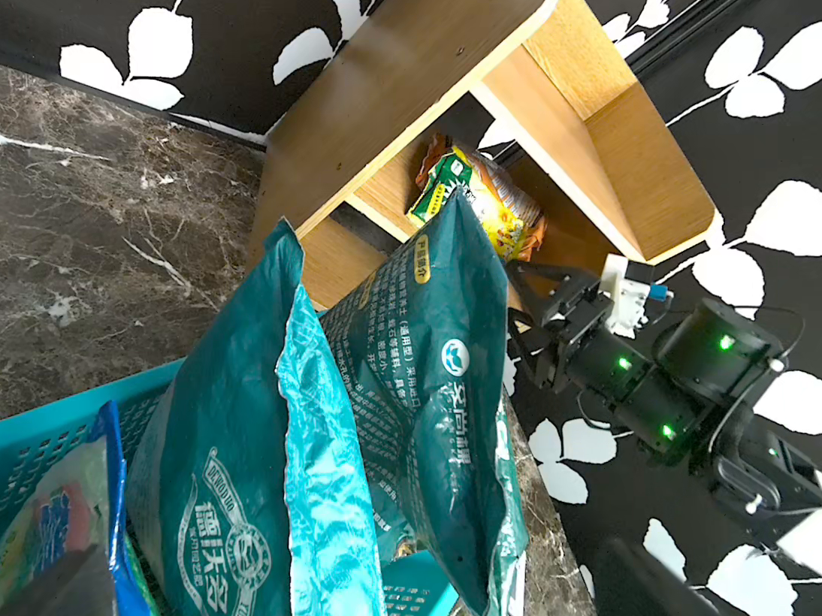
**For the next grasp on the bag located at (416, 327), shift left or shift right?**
The answer is right.

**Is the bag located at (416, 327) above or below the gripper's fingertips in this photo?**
In the photo, the bag located at (416, 327) is above the gripper's fingertips.

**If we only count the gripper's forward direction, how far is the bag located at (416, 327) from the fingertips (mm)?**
110 mm from the fingertips.

